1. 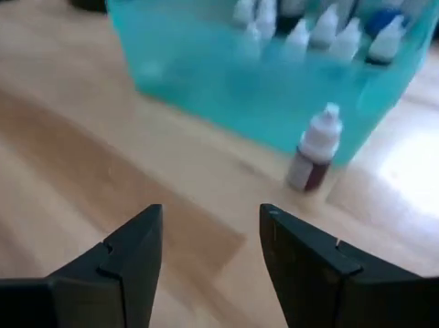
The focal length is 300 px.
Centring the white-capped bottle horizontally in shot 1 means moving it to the left.
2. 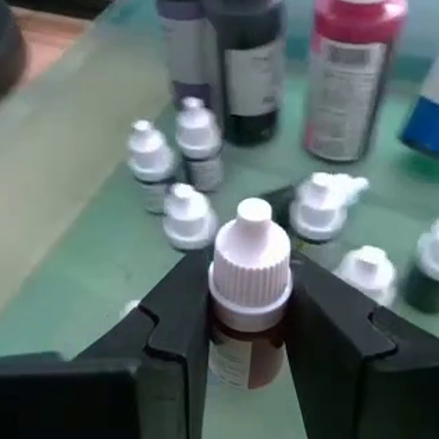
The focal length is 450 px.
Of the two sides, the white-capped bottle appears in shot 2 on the left.
